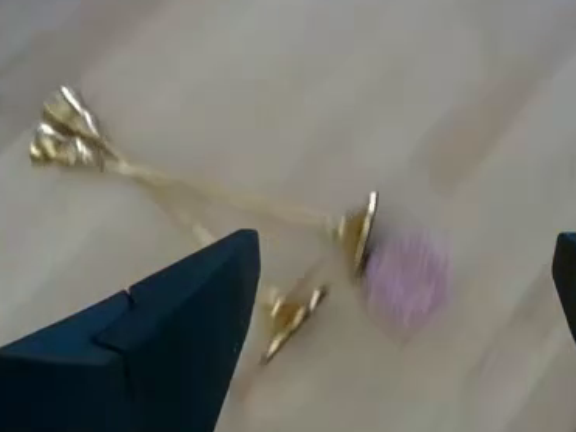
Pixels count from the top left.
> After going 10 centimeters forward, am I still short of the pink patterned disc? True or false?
True.
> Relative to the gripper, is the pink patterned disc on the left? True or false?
False.
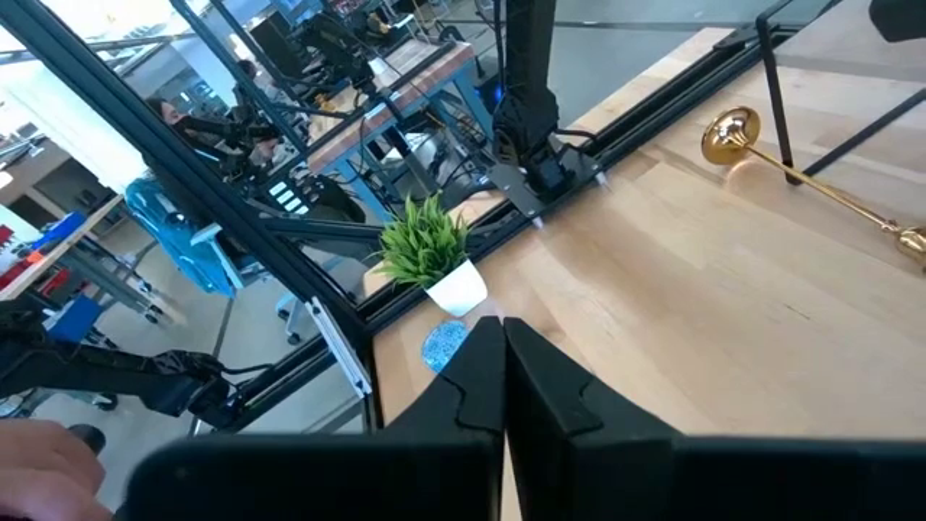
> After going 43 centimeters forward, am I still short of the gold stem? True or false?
False.
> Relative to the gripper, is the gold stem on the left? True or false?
False.
